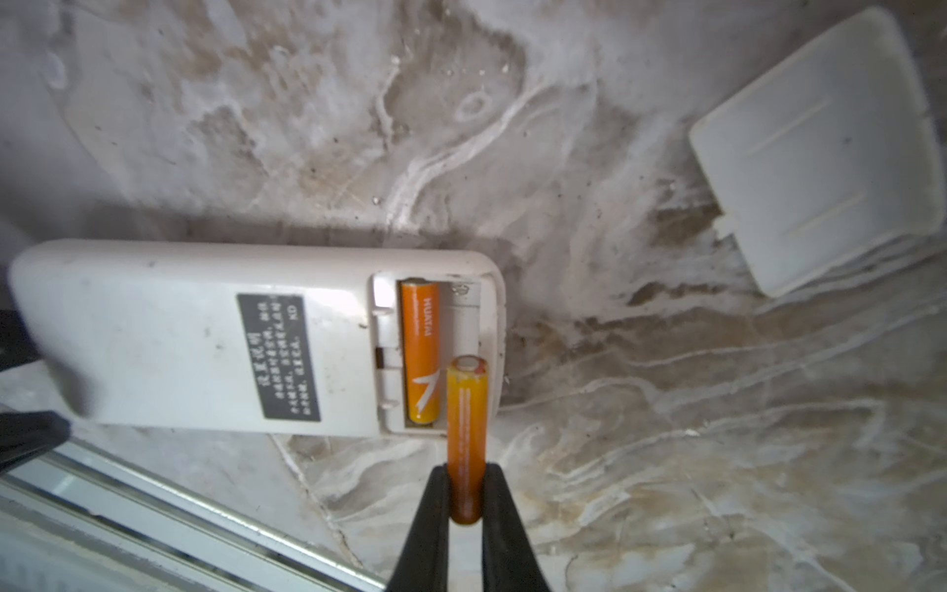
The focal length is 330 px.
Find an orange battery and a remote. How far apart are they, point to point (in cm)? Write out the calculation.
Orange battery: at (466, 410), depth ≈ 8.1 cm
Remote: at (153, 333), depth ≈ 9.1 cm
Gap across the image ≈ 8.7 cm
Depth gap = 9.1 − 8.1 = 1.0 cm
Straight-line distance = √(gap across the image² + depth gap²) = √(8.7² + 1.0²) = 8.8 cm
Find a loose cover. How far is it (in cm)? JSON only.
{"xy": [820, 153], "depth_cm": 7.6}
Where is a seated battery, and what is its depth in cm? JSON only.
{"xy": [420, 353], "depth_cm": 9.0}
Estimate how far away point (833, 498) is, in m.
0.109
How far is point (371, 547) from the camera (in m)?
0.144
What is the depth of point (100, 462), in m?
0.144
